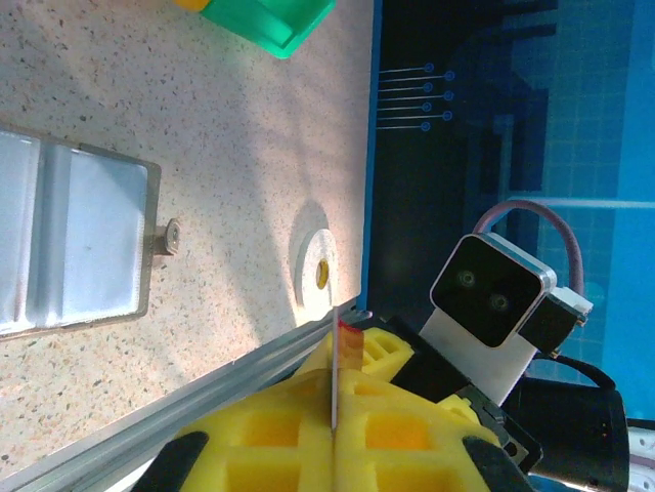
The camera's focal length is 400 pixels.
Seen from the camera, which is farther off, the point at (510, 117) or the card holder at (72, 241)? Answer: the point at (510, 117)
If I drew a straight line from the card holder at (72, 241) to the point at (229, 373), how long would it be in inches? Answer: 8.2 inches
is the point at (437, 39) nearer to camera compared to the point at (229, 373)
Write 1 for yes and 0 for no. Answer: 0
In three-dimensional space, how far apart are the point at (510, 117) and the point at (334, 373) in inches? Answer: 29.3 inches
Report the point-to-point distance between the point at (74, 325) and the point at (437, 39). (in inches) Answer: 30.1 inches
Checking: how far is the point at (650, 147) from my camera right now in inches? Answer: 24.4 inches
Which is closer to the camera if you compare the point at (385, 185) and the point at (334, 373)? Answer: the point at (334, 373)
